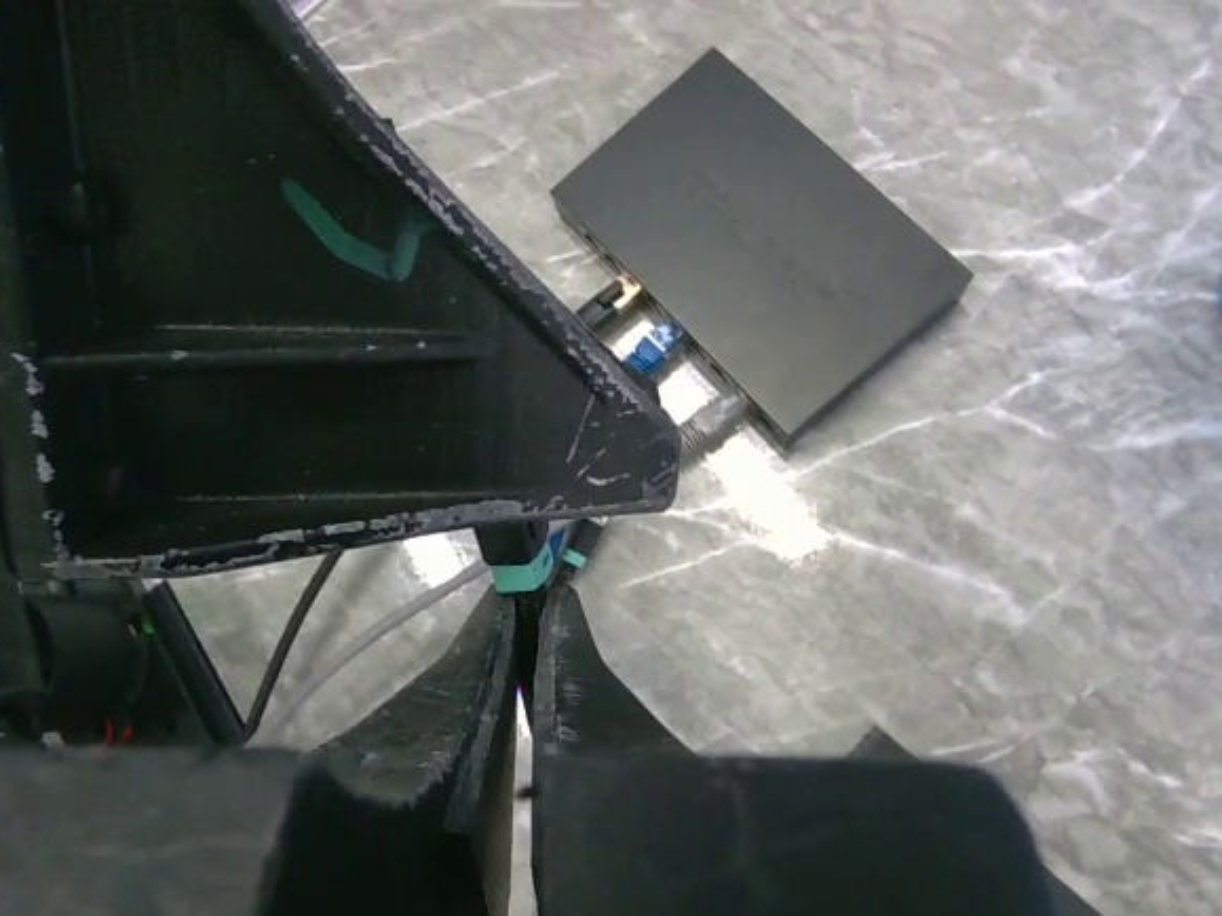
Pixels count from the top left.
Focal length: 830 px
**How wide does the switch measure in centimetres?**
About 9.8 cm, judging by the image.

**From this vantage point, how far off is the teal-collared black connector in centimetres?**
Roughly 13.0 cm from the viewpoint.

